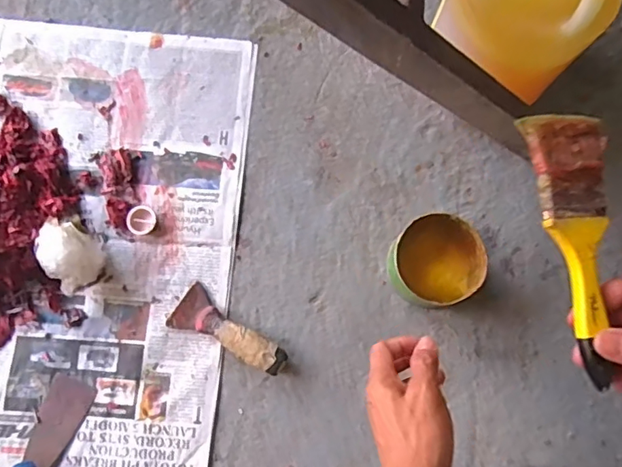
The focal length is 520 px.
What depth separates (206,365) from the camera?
0.60m

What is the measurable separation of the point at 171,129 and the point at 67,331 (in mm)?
269

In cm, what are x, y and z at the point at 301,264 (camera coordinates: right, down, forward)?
(-1.1, 3.7, 62.7)

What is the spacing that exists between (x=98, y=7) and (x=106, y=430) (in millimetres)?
530

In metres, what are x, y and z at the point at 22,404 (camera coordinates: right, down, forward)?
(-0.323, 0.190, 0.586)

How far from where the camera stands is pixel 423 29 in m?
0.44

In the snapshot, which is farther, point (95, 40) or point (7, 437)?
point (95, 40)

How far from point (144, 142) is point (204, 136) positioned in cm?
7.4

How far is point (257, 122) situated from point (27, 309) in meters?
0.35

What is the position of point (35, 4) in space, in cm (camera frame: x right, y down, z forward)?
(-36.4, -30.1, 69.1)

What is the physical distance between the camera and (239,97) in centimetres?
66.4

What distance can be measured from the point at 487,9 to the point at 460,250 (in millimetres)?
260

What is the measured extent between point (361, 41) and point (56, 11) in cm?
47.3

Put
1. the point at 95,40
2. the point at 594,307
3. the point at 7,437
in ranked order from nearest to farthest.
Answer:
the point at 594,307 → the point at 7,437 → the point at 95,40

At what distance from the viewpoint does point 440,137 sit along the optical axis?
26.09 inches

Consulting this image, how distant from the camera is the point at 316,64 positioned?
67.8cm

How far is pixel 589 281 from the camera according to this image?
36.7 centimetres

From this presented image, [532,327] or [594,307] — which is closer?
[594,307]

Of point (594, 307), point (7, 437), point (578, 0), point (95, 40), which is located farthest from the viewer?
point (95, 40)

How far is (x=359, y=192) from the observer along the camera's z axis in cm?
64.5

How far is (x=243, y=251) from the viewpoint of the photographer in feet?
2.06

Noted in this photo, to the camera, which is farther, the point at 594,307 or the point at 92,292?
the point at 92,292

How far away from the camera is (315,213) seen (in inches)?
25.13
